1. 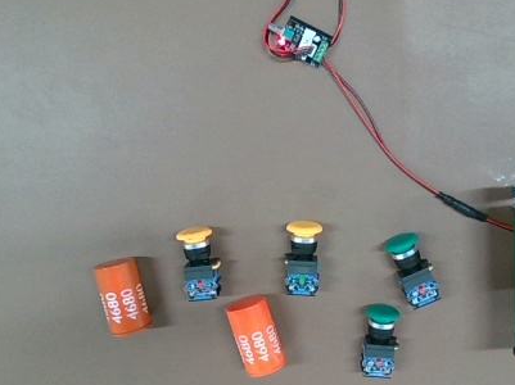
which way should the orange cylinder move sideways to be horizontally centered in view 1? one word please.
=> right
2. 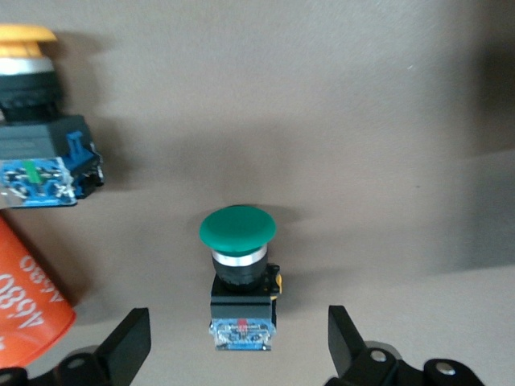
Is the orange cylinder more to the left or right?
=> left
